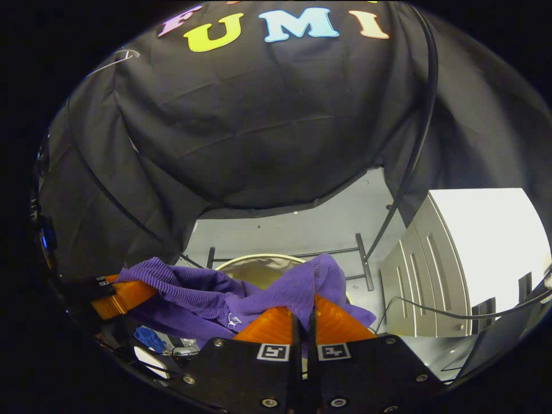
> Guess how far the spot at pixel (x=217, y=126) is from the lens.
Approximately 75.6cm
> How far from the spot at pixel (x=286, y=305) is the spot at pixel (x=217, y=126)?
Approximately 86.3cm
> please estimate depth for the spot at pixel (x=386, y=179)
Approximately 98.7cm
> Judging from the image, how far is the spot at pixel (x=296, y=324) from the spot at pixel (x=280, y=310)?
Approximately 2.1cm
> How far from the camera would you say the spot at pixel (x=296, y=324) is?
Approximately 8.9cm
